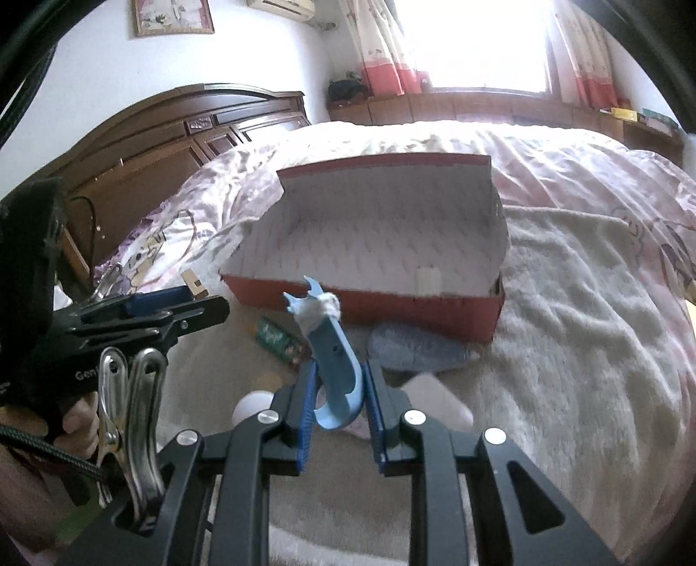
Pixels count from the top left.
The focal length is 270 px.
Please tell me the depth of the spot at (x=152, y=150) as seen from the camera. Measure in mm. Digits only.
808

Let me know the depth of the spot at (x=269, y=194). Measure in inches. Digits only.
21.1

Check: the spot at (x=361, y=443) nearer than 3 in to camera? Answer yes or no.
no

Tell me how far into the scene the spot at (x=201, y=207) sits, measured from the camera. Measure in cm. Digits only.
58.8

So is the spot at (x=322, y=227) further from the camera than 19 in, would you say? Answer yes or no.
no

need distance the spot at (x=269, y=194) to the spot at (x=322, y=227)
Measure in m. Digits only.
0.248

